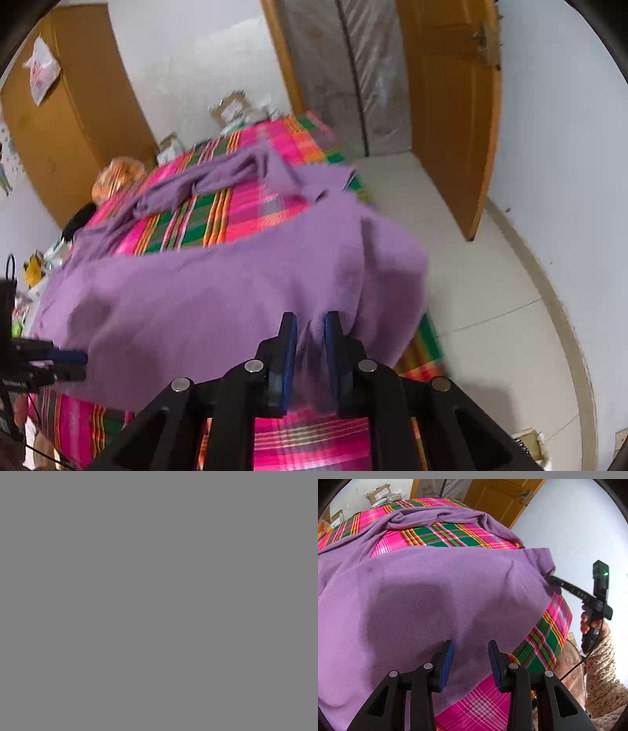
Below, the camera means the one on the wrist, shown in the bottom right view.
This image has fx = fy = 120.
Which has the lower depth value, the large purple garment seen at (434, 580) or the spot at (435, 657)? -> spot at (435, 657)
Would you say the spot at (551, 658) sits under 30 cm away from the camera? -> yep
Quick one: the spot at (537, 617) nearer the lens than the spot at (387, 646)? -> nope
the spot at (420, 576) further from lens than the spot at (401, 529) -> nope
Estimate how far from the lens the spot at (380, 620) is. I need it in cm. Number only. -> 9.9
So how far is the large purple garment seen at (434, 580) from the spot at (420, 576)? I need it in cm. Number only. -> 1.8
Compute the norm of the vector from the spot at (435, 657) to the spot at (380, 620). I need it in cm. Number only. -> 7.5
